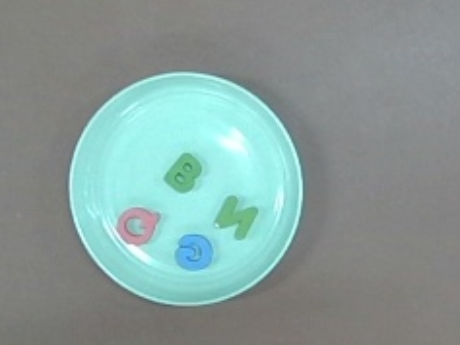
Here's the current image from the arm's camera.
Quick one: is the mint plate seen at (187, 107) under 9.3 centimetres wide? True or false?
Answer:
False
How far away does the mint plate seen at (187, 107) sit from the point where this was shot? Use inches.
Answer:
25.6 inches
